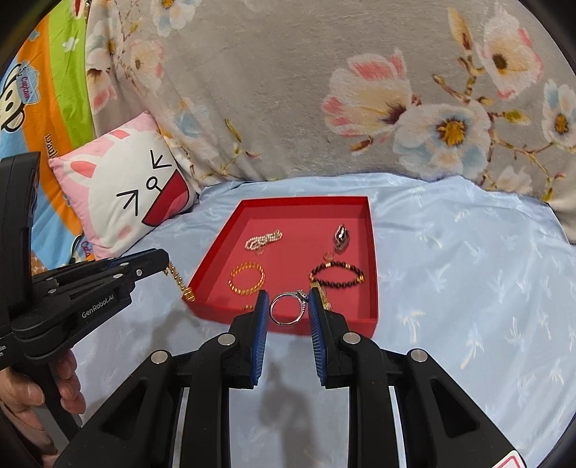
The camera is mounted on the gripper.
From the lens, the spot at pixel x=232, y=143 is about 50 cm away.
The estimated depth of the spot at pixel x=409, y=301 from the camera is 26 cm.
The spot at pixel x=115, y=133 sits 43 cm from the camera.
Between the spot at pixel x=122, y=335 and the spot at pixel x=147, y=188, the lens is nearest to the spot at pixel x=122, y=335.
